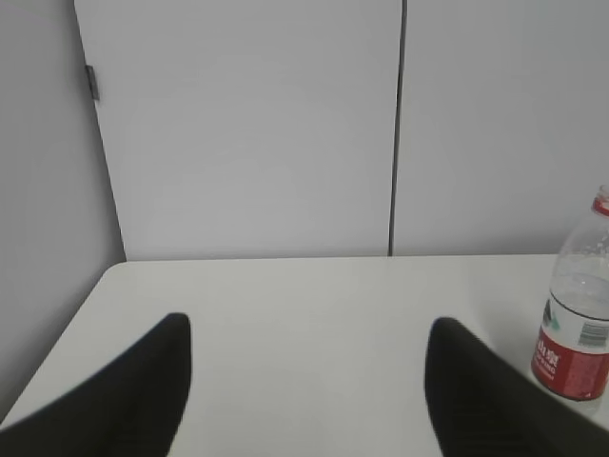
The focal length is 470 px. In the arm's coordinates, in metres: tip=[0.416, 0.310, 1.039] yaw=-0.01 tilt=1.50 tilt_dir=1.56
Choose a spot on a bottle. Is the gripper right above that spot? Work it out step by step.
Bottle: at (578, 315)
Where the gripper would land: below the picture
Gap right in the picture ≈ 0.204 m
Gap up in the picture ≈ 0.211 m
Picture right, in the arm's axes = (cos(yaw), sin(yaw)) = (cos(-0.01), sin(-0.01)) = (1.000, -0.010)
Picture up, in the arm's axes = (-sin(yaw), cos(yaw)) = (0.010, 1.000)
Move = gap right × picture right + gap up × picture up = 0.204 × (1.000, -0.010) + 0.211 × (0.010, 1.000) = (0.206, 0.209) m
New position = tip + move = (0.416, 0.310) + (0.206, 0.209) = (0.622, 0.519) m
Length of the move = √(0.206² + 0.209²) = 0.293 m
Lined up (within 0.02 m)? 0.293 ≥ 0.02, so no
